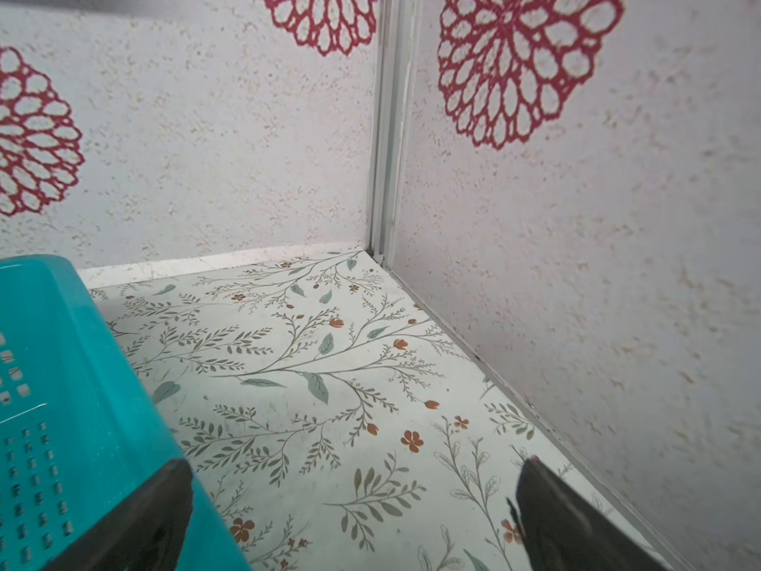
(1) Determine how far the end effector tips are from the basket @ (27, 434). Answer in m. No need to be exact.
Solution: 0.29 meters.
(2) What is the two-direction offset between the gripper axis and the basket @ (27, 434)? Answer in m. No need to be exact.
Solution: Left by 0.24 meters and down by 0.11 meters.
